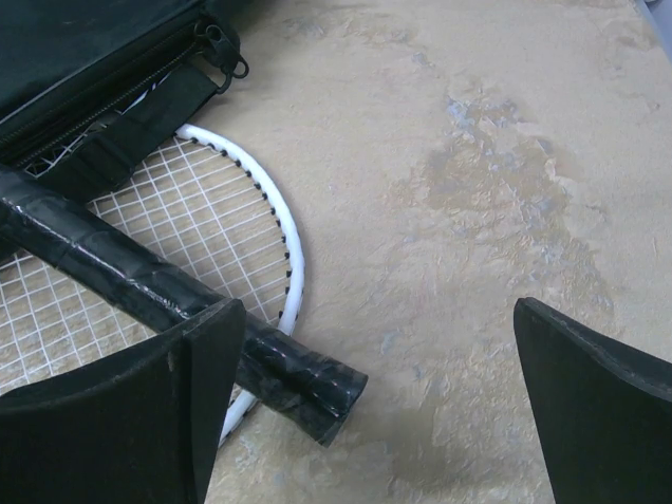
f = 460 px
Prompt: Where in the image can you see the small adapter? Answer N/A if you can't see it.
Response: N/A

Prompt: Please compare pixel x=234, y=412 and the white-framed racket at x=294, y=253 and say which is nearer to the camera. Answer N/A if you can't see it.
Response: Comparing pixel x=234, y=412 and the white-framed racket at x=294, y=253, the smaller distance from the camera belongs to pixel x=234, y=412.

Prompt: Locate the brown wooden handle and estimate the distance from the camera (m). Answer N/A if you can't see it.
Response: N/A

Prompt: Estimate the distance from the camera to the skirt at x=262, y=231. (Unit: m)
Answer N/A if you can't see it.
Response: N/A

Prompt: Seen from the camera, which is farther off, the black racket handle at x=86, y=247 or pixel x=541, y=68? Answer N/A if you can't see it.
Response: Looking at the black racket handle at x=86, y=247 and pixel x=541, y=68, the one further back is pixel x=541, y=68.

